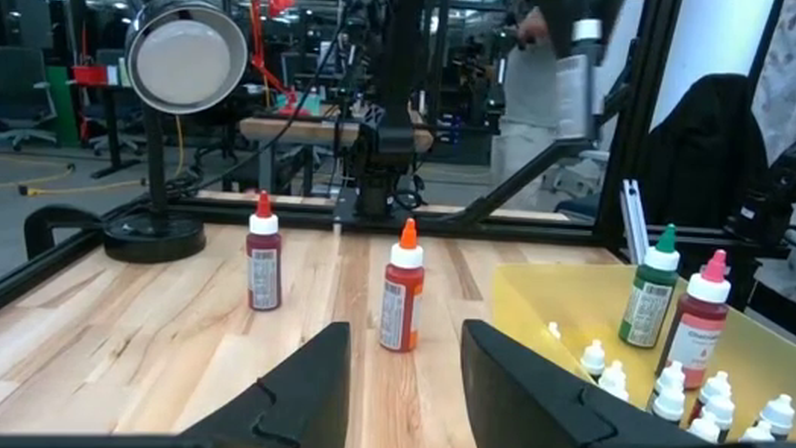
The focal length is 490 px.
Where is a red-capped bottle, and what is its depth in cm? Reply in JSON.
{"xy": [265, 237], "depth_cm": 48.1}
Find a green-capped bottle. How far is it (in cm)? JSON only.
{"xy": [657, 275], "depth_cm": 45.6}
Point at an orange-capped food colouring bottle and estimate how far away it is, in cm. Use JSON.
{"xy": [403, 271], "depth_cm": 42.2}
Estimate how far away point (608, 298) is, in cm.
50.2
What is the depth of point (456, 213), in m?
0.780
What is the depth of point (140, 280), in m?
0.557
